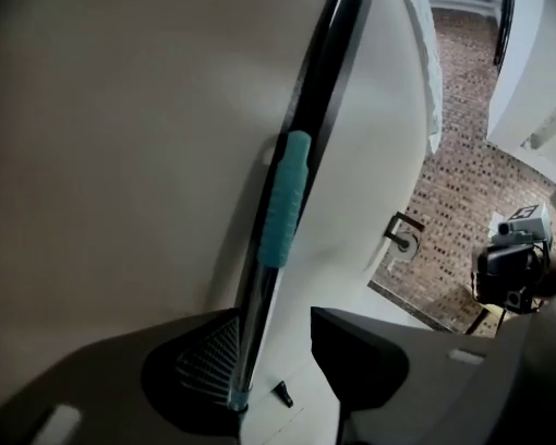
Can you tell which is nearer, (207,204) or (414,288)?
(207,204)

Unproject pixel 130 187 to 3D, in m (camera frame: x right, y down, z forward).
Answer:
(-0.069, -0.017, 0.061)

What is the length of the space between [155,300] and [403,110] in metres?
0.452

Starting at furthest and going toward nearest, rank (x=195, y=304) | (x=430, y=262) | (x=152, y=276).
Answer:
(x=430, y=262) → (x=195, y=304) → (x=152, y=276)

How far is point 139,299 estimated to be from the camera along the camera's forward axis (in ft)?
0.275

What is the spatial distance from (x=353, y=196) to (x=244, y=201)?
6.74 inches

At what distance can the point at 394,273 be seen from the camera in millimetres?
1808

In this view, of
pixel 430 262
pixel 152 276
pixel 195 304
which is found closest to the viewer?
pixel 152 276

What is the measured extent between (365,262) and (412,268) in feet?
6.228

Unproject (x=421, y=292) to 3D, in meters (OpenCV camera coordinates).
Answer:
(1.783, 0.865, 1.548)

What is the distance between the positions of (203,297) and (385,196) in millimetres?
390

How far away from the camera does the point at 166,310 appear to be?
0.327 ft

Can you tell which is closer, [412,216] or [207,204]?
[207,204]

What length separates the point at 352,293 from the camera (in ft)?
1.841

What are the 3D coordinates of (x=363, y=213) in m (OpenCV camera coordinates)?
(0.151, -0.017, 0.270)

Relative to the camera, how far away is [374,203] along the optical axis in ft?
0.960

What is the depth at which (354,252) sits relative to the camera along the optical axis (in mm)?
333

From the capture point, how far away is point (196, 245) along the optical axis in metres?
0.098

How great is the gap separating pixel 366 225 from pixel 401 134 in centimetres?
20.8

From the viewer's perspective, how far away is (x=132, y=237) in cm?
6.9

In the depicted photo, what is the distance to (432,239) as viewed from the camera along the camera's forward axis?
153.0 centimetres

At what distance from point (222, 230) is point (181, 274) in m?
0.041

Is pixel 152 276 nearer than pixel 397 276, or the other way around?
pixel 152 276
